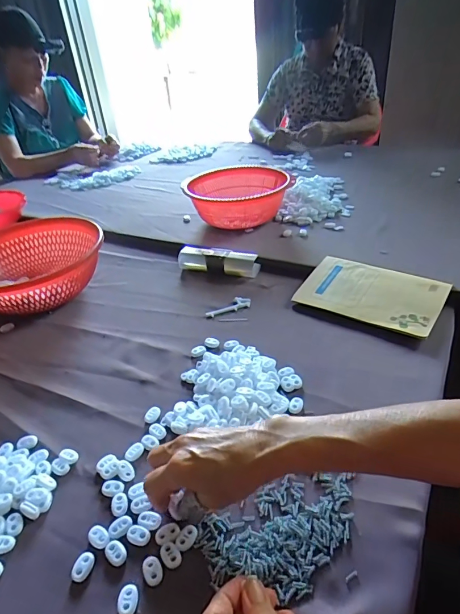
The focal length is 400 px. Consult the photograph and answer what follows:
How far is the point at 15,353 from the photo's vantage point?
629mm

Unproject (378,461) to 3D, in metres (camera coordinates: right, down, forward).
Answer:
(0.117, 0.122, 0.320)

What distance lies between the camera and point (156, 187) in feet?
4.247

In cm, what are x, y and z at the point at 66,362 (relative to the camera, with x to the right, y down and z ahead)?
(-24.1, 8.2, 59.8)

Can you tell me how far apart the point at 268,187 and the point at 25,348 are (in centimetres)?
67.4

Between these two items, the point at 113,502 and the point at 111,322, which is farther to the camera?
the point at 111,322

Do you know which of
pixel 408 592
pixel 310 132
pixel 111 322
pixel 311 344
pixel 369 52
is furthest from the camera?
pixel 369 52

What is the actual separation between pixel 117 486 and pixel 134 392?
0.463 feet

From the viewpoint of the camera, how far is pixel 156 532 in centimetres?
37.3

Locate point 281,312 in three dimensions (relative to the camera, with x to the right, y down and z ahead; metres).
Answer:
(0.086, 0.009, 0.672)

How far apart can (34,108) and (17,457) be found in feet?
5.838

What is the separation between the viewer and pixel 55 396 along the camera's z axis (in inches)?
21.18

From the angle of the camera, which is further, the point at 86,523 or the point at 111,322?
the point at 111,322

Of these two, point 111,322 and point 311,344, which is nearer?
point 311,344

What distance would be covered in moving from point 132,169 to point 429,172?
97.8 centimetres

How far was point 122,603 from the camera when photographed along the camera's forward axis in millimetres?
326

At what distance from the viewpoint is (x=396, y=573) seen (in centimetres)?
32.9

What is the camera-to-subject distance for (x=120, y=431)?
479 mm

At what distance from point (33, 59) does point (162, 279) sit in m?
1.445

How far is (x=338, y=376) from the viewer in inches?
20.81

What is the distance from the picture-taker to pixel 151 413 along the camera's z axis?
1.612 feet

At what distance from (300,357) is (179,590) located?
0.325 metres

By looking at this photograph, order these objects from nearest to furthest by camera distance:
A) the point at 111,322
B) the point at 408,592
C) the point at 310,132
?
the point at 408,592
the point at 111,322
the point at 310,132
